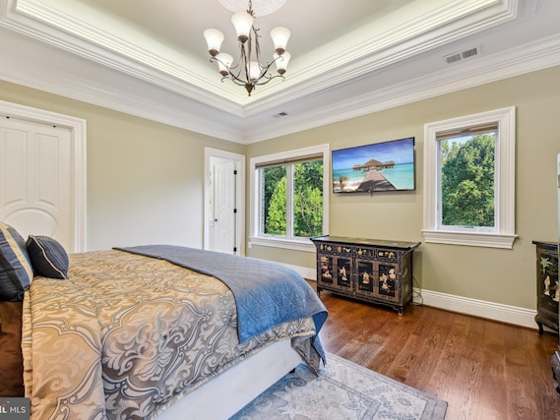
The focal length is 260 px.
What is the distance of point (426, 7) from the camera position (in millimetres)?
2402

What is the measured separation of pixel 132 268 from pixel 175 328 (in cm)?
88

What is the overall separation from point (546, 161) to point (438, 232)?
1088 millimetres

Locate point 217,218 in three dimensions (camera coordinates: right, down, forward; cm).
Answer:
(-129, 18, 544)

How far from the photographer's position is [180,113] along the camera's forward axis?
392 centimetres

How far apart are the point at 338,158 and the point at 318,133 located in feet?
1.92

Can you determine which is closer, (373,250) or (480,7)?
(480,7)

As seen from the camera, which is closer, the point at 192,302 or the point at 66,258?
the point at 192,302

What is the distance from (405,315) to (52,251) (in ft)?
10.1

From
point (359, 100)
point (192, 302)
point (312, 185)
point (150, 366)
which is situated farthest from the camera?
point (312, 185)

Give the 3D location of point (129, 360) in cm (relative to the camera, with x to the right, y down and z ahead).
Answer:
(-53, 52, 91)

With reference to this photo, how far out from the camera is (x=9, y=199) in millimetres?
2627

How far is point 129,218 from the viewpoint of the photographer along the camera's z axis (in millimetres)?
3462

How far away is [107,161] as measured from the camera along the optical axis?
10.7 feet

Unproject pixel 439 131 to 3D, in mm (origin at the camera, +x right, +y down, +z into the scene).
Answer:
(1775, -878, 2957)

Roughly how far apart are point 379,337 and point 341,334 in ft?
1.07

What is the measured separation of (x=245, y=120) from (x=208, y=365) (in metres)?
3.79

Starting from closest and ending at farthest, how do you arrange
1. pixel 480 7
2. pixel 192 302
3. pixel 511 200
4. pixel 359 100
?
pixel 192 302 < pixel 480 7 < pixel 511 200 < pixel 359 100

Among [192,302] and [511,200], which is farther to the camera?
[511,200]

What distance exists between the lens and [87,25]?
2.51 metres

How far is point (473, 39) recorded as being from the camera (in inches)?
92.5

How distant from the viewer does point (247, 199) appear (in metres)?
4.97

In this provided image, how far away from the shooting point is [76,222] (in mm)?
2971
